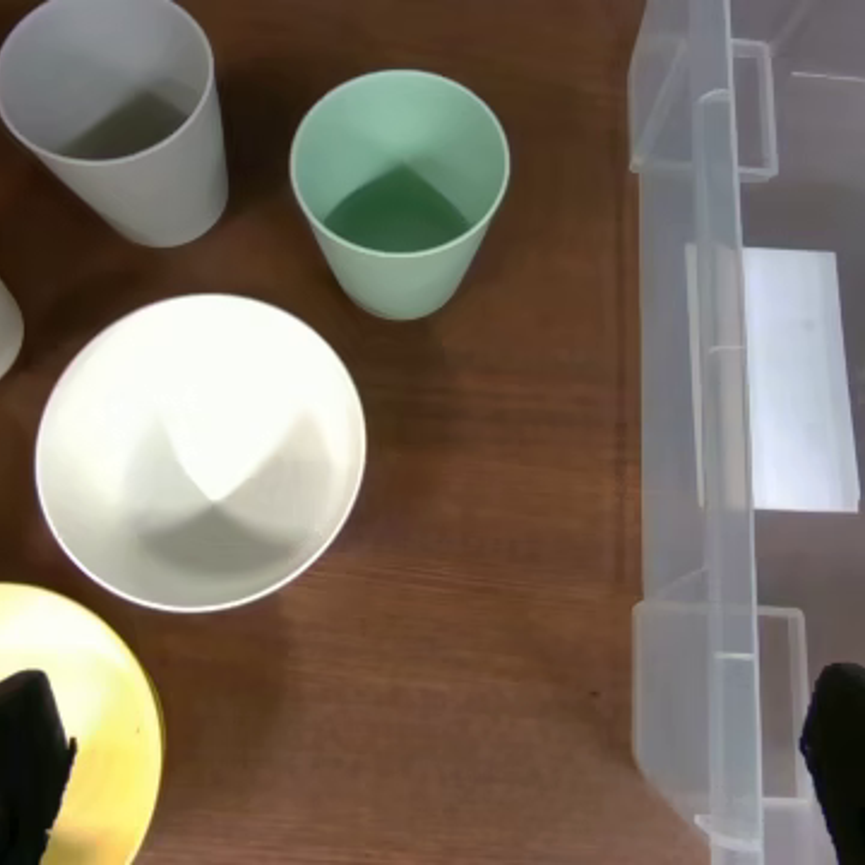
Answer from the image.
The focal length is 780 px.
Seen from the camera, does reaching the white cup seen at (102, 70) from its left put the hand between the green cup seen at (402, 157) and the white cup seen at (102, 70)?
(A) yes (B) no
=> B
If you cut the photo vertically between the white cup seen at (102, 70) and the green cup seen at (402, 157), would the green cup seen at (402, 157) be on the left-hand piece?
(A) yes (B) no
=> B
